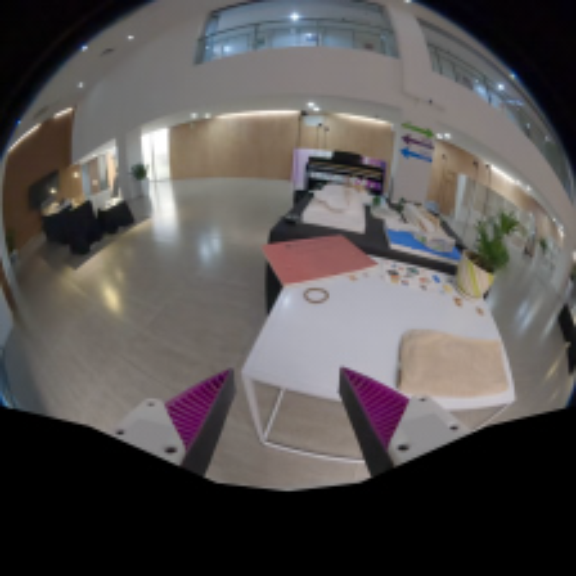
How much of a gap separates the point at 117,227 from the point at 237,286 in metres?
2.706

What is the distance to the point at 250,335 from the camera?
155.3 cm

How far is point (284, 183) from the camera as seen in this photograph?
5.425 meters

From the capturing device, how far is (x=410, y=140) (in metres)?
2.591

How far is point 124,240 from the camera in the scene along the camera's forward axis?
8.964 feet

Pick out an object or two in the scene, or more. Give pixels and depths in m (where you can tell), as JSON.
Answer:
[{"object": "white table", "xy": [361, 330], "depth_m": 0.546}, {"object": "beige towel", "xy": [456, 363], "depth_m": 0.436}, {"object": "potted plant", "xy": [484, 245]}, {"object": "pink sheet", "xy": [315, 258], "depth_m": 0.805}]

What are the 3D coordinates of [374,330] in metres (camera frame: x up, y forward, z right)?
(-0.112, 0.548, 0.222)

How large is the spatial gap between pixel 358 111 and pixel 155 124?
5223 mm

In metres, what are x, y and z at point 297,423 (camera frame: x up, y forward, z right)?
(-0.738, 1.064, 0.047)

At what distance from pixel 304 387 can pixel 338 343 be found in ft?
0.468

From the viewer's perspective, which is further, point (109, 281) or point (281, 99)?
point (281, 99)

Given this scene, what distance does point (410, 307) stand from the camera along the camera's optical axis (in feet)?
2.039

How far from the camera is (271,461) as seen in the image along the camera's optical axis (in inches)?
34.52

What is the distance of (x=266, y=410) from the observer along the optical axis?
1.115 meters

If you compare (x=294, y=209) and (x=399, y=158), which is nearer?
(x=294, y=209)

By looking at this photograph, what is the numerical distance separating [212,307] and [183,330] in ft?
1.044

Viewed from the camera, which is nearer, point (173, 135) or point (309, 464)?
point (309, 464)

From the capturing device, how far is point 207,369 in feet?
4.259
